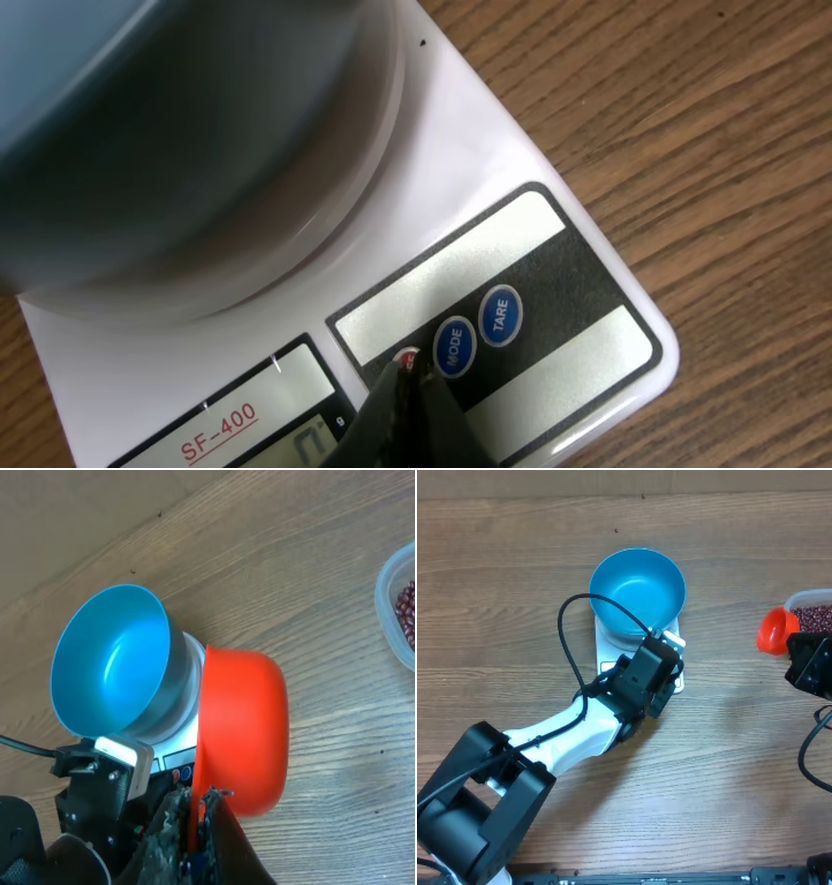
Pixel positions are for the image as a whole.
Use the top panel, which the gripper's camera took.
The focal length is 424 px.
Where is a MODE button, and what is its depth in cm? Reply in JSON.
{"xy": [451, 347], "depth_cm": 10.8}
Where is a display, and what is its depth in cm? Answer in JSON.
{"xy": [259, 417], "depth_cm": 11.0}
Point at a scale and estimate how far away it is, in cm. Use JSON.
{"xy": [572, 279], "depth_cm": 10.8}
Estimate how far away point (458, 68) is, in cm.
12.2
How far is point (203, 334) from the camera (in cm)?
11.5
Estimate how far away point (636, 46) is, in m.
0.139
